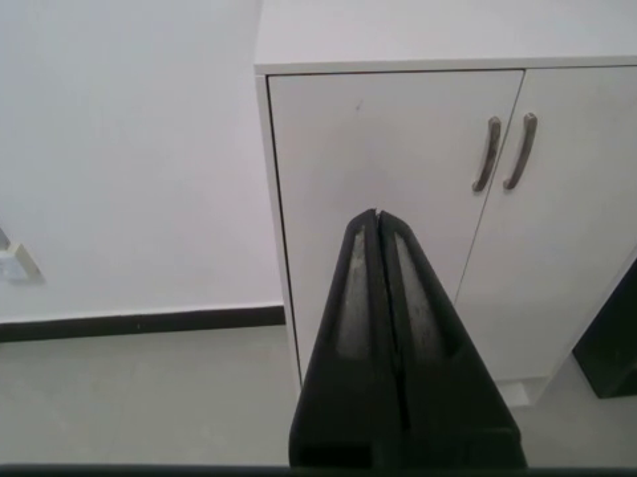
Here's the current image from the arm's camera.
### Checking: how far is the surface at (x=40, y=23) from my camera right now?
Close to 698 mm.

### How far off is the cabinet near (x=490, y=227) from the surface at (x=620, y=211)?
My estimate is 194 mm.

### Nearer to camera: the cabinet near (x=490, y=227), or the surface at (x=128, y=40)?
Going with the cabinet near (x=490, y=227).

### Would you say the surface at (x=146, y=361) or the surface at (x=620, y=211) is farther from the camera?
The surface at (x=146, y=361).

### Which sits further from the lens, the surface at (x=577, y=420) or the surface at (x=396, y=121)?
The surface at (x=577, y=420) is the more distant one.

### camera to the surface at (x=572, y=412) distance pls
Close to 1053 mm.

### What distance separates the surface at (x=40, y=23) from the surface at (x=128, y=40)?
roughly 127 mm

